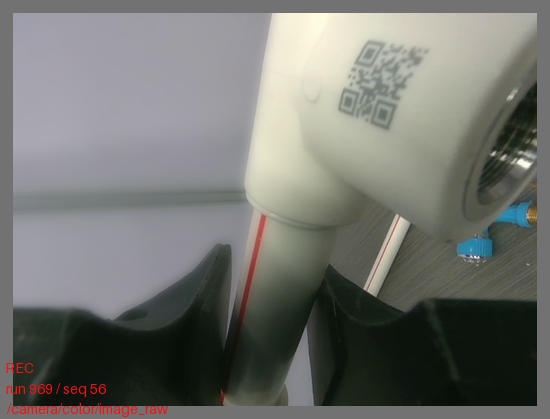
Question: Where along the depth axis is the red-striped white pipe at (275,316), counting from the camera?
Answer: 3.9 inches

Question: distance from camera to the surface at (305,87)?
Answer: 2.6 inches

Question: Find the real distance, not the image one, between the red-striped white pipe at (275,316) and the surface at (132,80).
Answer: 19.7 inches

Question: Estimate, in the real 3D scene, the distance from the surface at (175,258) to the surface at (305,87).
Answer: 23.6 inches

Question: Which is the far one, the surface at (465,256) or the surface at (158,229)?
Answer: The surface at (158,229)

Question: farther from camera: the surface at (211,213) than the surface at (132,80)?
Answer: Yes

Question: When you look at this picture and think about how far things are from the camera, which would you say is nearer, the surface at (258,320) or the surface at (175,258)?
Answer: The surface at (258,320)

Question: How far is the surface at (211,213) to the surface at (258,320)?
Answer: 25.3 inches

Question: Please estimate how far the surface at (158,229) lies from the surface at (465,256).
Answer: 21.0 inches

